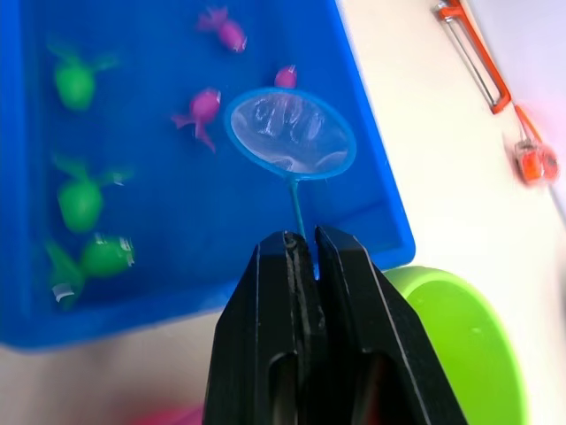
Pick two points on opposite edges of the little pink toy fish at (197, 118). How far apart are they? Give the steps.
Real size ≈ 2.4 cm
Opposite edges: (172, 116), (212, 120)
Size in pixels = √((212 − 172)² + (120 − 116)²) = 40 px
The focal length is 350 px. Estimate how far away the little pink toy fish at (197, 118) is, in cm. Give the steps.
Depth = focal length × real size / size in pixels = 350 × 2.4 / 40 = 21.0 cm
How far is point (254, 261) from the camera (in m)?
0.07
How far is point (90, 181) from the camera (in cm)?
17.0
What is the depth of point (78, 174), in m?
0.17
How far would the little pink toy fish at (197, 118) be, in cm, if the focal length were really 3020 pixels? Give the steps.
Depth = focal length × real size / size in pixels = 3020 × 2.4 / 40 = 181.2 cm
